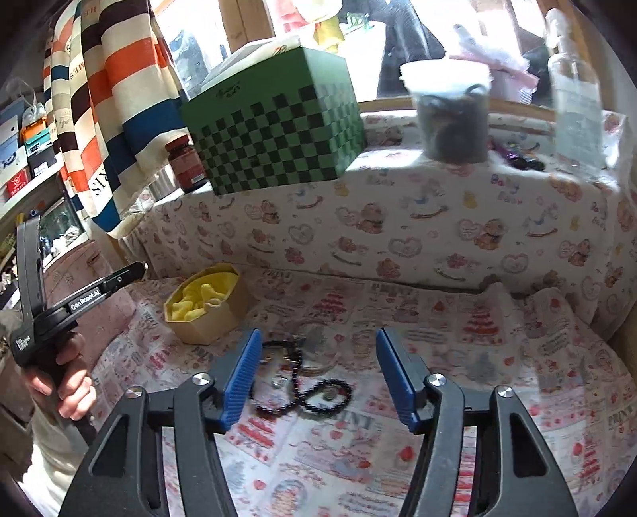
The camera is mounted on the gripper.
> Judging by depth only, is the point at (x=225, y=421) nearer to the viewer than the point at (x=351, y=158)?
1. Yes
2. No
1.
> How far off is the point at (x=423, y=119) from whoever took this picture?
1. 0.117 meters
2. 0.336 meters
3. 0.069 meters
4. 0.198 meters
4.
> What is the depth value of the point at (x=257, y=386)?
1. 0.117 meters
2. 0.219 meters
2.
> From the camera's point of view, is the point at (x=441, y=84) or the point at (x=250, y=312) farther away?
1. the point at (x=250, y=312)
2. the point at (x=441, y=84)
1.
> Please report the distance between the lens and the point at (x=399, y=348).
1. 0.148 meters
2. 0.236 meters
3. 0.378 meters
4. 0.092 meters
4.
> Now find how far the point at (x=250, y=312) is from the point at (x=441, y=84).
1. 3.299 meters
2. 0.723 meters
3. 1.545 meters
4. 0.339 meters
4.
